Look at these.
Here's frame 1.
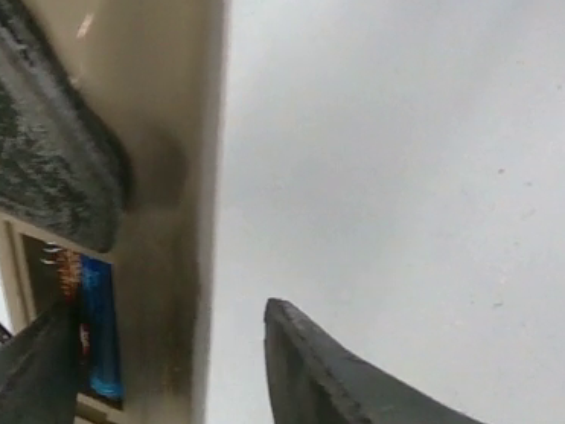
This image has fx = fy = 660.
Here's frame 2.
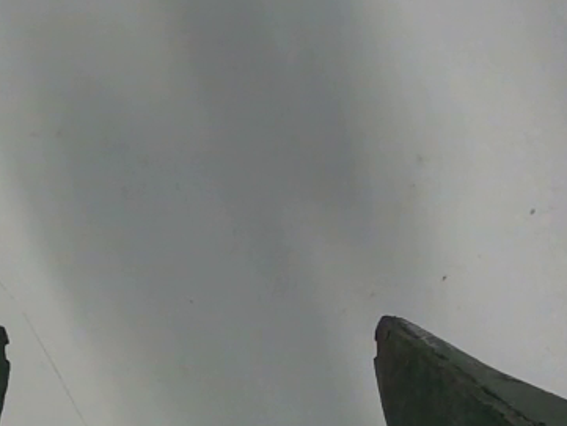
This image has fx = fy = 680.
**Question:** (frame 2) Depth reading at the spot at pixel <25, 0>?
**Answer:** Around 26.1 cm

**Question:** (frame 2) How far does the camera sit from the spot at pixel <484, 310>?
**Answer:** Around 24.7 cm

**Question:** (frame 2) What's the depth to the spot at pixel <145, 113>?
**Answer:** Around 25.9 cm

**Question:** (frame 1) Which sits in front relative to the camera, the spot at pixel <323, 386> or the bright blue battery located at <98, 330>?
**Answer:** The spot at pixel <323, 386>

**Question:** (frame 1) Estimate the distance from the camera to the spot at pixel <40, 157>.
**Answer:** Around 9.4 cm

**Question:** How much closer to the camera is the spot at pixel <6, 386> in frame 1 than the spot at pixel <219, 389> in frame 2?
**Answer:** 18.6 cm

